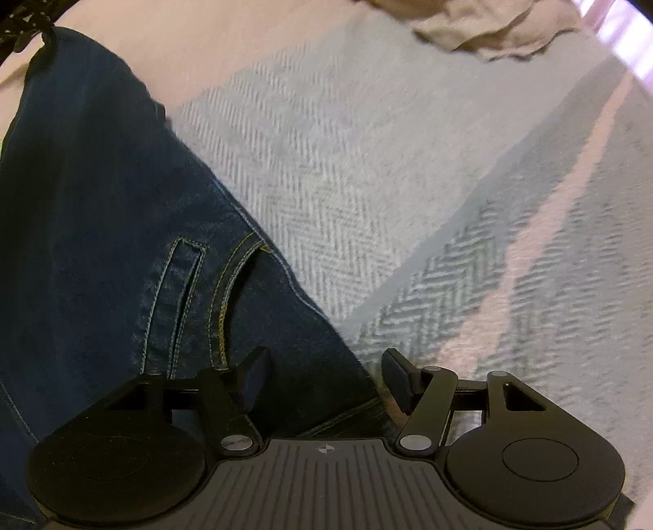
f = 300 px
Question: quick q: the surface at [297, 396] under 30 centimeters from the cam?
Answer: Yes.

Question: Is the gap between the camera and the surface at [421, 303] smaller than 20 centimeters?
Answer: Yes.

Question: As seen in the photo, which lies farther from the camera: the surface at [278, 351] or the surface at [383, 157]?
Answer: The surface at [383, 157].

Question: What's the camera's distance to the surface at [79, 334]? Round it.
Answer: About 15 centimeters.

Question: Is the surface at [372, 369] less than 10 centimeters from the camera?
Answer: No.

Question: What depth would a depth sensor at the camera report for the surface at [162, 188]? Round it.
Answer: About 17 centimeters.

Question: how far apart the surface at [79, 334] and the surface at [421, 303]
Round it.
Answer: About 21 centimeters.

